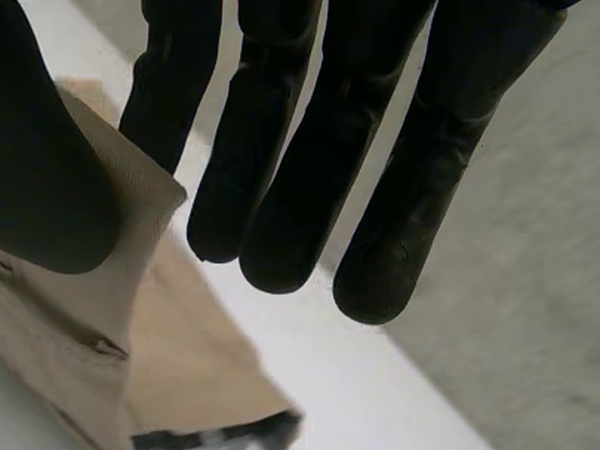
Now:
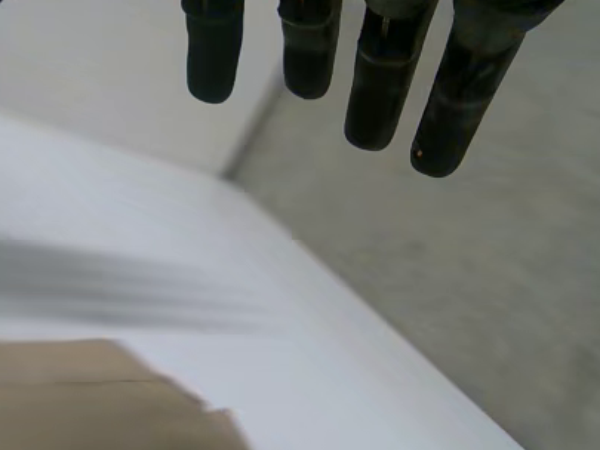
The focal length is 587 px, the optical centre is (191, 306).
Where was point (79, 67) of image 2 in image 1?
out of view
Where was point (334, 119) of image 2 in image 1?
out of view
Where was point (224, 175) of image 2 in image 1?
out of view
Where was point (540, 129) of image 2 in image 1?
out of view
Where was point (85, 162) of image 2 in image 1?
out of view
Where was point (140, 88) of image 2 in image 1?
out of view
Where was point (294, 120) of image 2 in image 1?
out of view
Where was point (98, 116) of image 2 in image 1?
out of view
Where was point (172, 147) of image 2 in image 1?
out of view
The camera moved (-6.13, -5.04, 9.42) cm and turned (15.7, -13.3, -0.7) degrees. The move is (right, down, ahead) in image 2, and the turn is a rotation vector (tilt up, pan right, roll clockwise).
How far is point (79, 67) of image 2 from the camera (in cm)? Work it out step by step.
Same point in image 1: out of view, so can't triangulate
Depth ~ 74.9 cm
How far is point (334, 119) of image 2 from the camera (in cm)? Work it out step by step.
Same point in image 1: out of view, so can't triangulate
Depth ~ 85.5 cm
